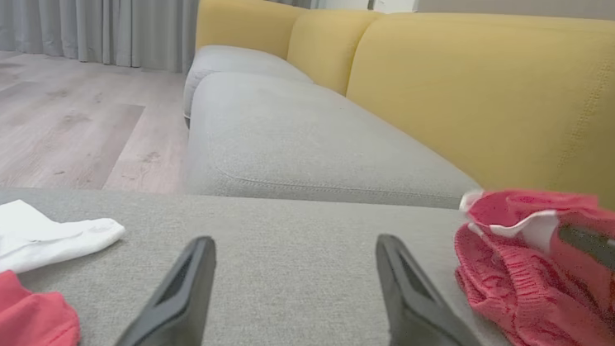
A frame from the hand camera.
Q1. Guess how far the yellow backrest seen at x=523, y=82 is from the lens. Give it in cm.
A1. Roughly 82 centimeters

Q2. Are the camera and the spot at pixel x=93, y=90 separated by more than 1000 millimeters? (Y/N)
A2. Y

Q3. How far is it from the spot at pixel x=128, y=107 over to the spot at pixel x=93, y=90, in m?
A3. Roughly 0.39 meters

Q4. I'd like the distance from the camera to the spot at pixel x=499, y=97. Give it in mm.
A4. Roughly 878 millimeters

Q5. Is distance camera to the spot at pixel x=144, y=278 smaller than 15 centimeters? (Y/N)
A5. N

